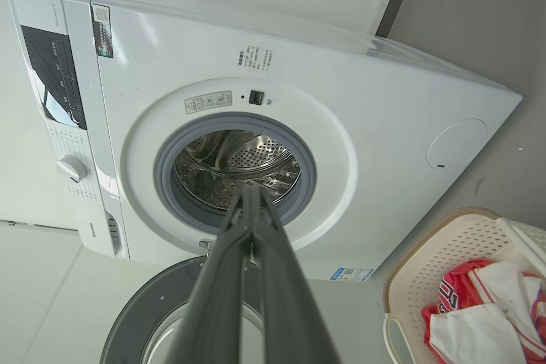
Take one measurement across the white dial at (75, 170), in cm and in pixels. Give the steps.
Real size ≈ 5.3 cm
Opposite edges: (62, 158), (83, 178)
Apparent size = sqrt((83 - 62)^2 + (178 - 158)^2) = 29 px
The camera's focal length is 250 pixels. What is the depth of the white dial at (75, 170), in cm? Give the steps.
Depth = focal length * real size / apparent size = 250 * 5.3 / 29 = 45.7 cm
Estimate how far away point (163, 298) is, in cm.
57.7
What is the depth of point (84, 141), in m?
0.458
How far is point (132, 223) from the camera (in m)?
0.595
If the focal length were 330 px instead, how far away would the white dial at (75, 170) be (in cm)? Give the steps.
Depth = focal length * real size / apparent size = 330 * 5.3 / 29 = 60.3 cm
